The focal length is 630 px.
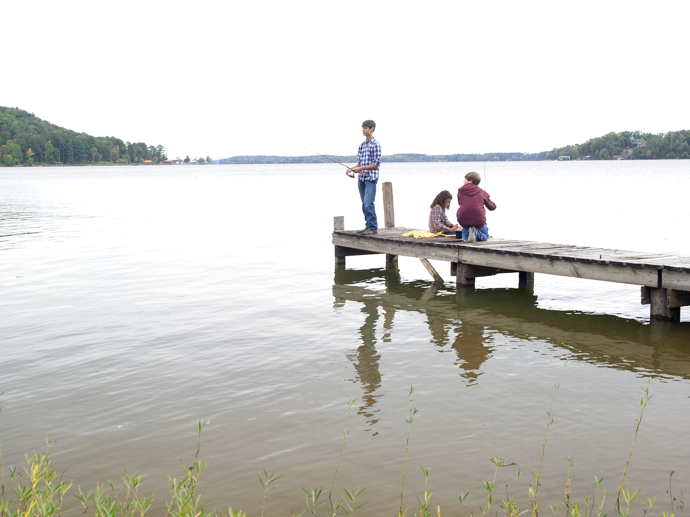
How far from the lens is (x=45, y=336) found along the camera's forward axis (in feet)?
28.7

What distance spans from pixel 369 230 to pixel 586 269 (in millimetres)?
5731

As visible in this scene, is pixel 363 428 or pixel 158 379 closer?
pixel 363 428

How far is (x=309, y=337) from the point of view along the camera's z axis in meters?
8.68

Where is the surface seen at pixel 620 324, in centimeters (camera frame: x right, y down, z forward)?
(401, 95, 912)

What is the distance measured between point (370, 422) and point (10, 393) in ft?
12.3

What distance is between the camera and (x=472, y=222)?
11507 mm

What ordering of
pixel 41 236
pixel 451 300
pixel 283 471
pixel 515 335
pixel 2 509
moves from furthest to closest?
1. pixel 41 236
2. pixel 451 300
3. pixel 515 335
4. pixel 283 471
5. pixel 2 509

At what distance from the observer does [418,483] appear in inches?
180

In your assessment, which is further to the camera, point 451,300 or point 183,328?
point 451,300

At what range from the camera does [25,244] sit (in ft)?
62.1

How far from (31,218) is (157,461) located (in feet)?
86.2

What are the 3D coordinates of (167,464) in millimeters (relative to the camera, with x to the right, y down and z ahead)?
(-1374, 1593, 4916)

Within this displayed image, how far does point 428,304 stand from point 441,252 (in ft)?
4.25

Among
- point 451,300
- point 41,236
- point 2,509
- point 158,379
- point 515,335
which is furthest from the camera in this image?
point 41,236

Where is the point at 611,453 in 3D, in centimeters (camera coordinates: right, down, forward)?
(207, 152, 490)

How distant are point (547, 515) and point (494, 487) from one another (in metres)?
0.44

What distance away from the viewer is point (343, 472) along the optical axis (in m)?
4.73

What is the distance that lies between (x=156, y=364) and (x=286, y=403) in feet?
6.79

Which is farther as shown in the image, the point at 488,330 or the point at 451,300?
the point at 451,300

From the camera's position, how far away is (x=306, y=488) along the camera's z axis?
4529mm

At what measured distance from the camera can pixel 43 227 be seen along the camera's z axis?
2409cm

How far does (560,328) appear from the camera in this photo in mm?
8996
